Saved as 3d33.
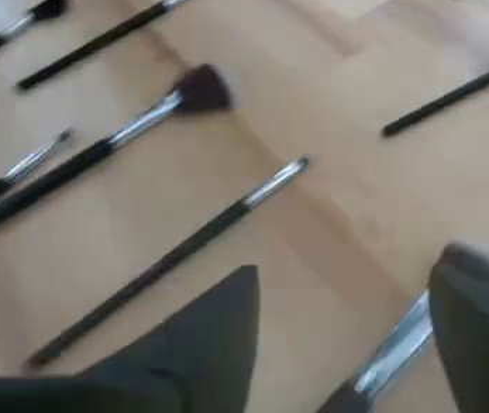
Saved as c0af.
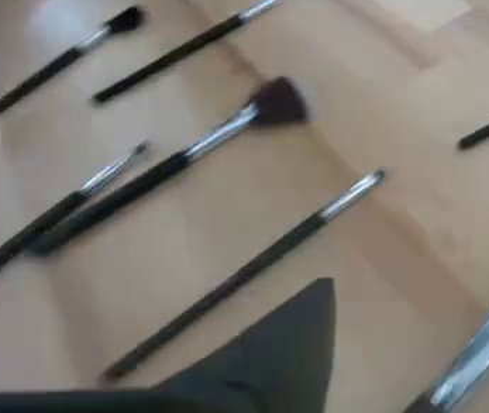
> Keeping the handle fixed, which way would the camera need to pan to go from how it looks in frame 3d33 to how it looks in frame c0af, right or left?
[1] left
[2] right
1
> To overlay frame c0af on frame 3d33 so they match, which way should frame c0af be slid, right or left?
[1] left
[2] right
1
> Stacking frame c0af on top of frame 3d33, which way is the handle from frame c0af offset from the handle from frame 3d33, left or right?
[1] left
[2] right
2
